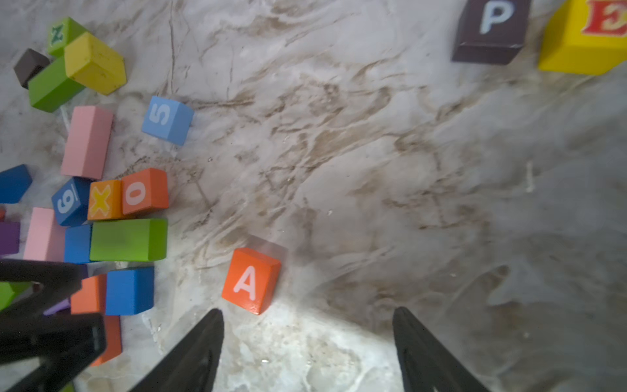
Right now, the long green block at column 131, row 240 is one hundred fifty-one millimetres from the gripper tips.
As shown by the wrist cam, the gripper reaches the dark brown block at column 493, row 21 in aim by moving up.
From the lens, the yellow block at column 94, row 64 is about one hundred eighty-four millimetres away.
